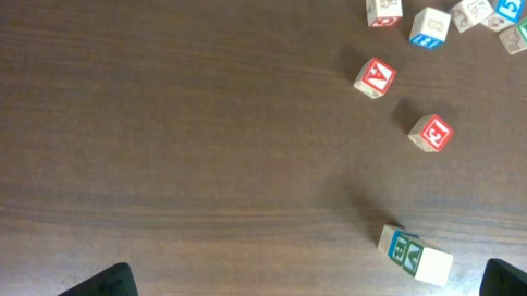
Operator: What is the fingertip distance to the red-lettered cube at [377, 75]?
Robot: about 12.2 inches
